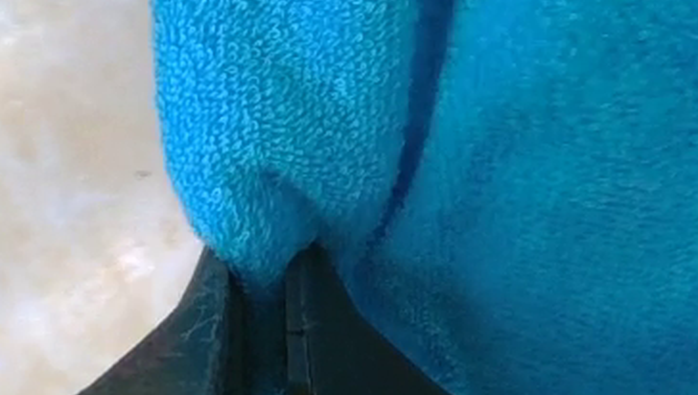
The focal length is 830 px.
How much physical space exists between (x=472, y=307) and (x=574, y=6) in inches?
2.07

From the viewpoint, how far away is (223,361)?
9.4 centimetres

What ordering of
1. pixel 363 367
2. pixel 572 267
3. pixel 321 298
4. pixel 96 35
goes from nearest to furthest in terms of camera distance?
pixel 363 367 < pixel 321 298 < pixel 572 267 < pixel 96 35

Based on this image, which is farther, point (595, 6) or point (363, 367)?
point (595, 6)

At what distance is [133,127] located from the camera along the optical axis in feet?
0.576

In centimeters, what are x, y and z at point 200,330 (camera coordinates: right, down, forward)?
(-1.8, 1.6, 10.0)

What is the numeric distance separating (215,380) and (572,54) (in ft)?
0.228

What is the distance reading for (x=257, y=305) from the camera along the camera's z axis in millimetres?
123

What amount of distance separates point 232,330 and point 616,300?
6.5cm

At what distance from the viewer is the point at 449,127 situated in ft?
0.429

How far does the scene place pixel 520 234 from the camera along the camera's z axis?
13.5 cm

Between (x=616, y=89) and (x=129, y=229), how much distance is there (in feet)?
0.364

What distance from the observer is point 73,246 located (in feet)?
0.635

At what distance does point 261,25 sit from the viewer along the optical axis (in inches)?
4.64

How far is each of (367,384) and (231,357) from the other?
16 mm

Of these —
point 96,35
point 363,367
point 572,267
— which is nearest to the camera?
point 363,367

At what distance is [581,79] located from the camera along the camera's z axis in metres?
0.122

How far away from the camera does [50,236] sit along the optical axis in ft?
0.642

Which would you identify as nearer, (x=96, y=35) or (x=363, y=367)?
(x=363, y=367)

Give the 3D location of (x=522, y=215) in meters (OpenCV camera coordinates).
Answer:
(0.027, 0.003, 0.133)

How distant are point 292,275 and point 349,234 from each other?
14mm

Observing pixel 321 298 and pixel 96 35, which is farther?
pixel 96 35

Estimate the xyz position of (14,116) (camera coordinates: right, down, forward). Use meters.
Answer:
(-0.078, -0.019, 0.188)
